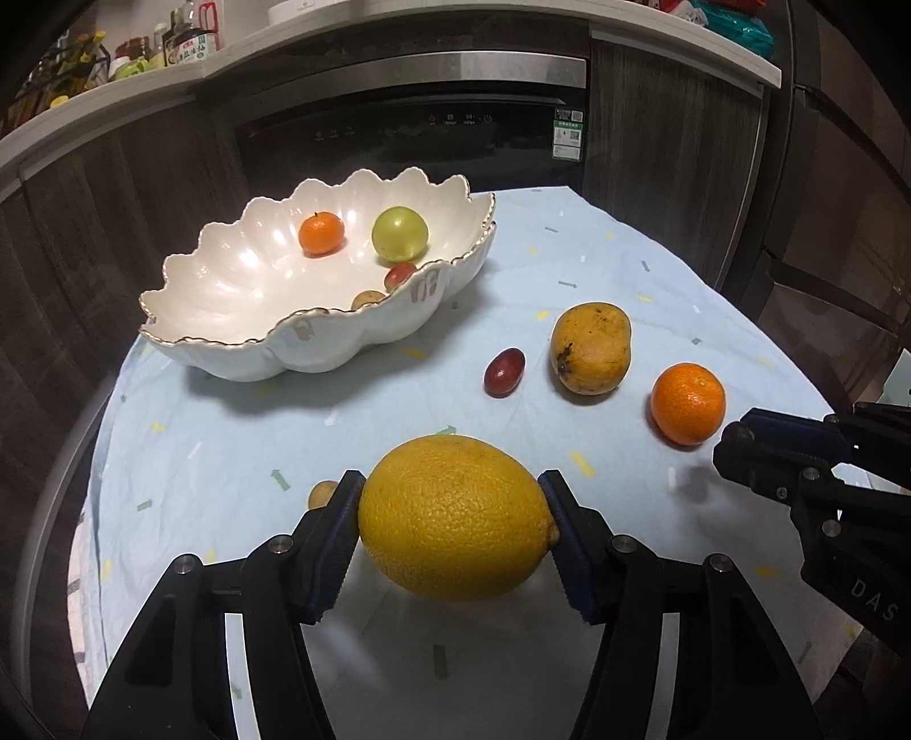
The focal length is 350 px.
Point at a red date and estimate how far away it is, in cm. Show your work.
Position in the image: (504, 371)
Edge pixels: (489, 364), (519, 380)
Apparent size = √((519 − 489)² + (380 − 364)²) = 34 px
Actual size ≈ 1.9 cm
Distance from the camera = focal length × actual size / apparent size = 350 × 1.9 / 34 = 19.6 cm
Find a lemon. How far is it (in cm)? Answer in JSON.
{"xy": [454, 520], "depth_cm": 8.4}
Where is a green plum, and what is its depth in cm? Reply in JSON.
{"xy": [399, 235], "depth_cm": 26.1}
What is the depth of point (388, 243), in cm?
26.5
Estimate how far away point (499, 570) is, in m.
0.082
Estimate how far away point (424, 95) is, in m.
0.380
